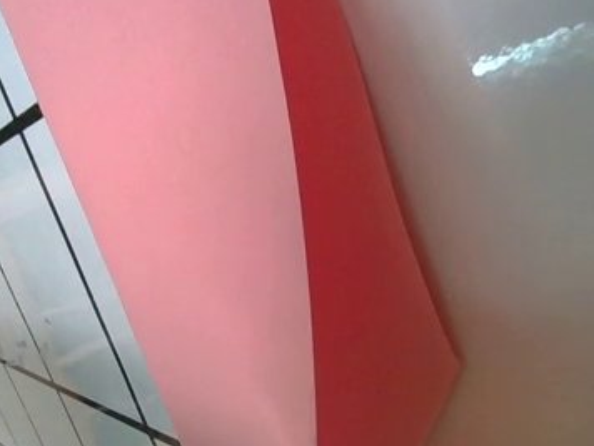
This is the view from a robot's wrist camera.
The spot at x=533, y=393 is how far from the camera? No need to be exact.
80 mm.
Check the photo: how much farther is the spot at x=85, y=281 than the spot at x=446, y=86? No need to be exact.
123 mm.
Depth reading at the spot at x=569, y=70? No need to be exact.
62 mm.
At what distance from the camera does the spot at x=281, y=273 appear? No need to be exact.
103 mm.
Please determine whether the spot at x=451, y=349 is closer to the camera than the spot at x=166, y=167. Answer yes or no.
Yes.
